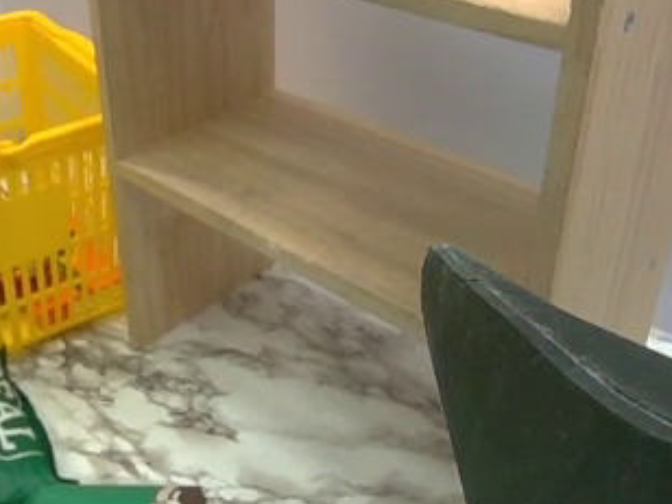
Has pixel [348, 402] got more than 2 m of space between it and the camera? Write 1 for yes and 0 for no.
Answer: 0
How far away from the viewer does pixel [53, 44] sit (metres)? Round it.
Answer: 0.89
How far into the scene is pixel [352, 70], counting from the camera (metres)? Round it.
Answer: 0.88
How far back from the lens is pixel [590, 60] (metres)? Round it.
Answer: 0.41
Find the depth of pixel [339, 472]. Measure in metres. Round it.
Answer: 0.73
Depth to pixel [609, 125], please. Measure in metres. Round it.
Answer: 0.45
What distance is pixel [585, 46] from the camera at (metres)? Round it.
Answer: 0.40
